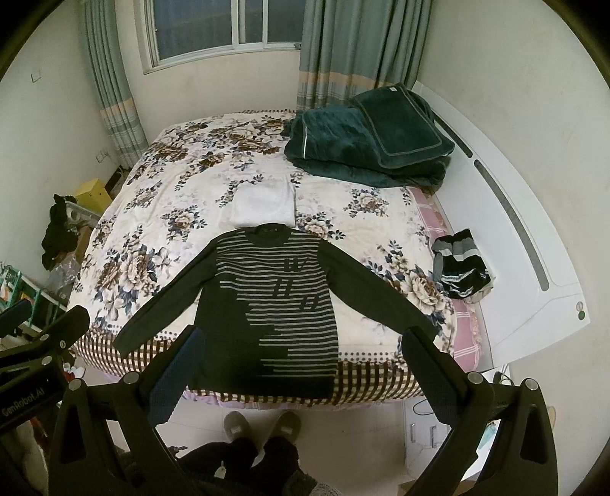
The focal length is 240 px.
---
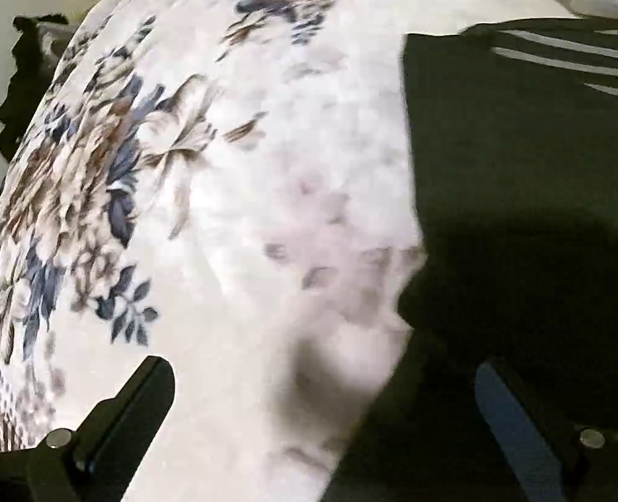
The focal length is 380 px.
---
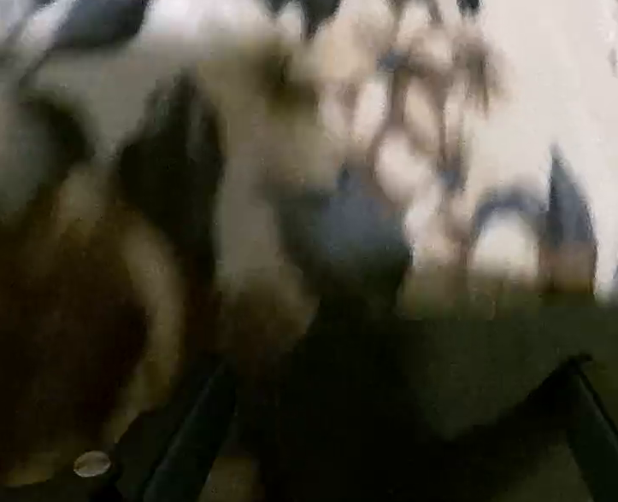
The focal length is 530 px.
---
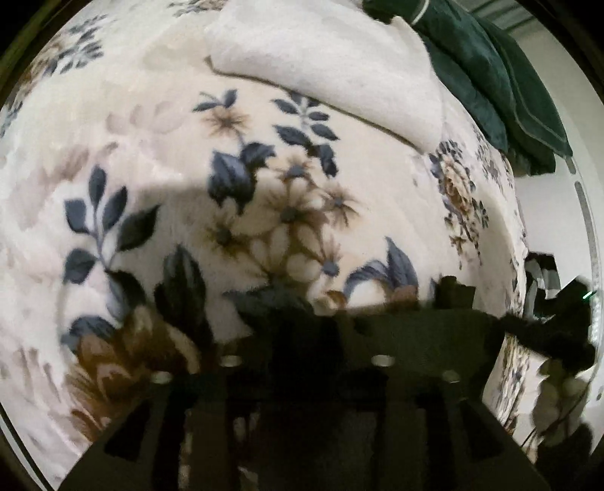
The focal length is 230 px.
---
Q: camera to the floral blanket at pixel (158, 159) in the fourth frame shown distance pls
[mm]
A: 117
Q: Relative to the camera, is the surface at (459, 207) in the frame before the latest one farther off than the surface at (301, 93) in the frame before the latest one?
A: Yes
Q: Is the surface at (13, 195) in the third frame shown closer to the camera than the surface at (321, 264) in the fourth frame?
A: Yes
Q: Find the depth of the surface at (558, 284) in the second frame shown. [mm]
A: 144
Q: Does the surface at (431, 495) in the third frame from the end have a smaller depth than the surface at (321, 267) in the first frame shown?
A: Yes
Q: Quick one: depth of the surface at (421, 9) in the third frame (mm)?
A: 178
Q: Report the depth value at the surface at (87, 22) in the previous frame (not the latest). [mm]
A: 124
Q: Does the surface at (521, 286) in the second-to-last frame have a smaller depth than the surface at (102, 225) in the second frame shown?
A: Yes
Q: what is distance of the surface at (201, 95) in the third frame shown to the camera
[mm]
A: 140
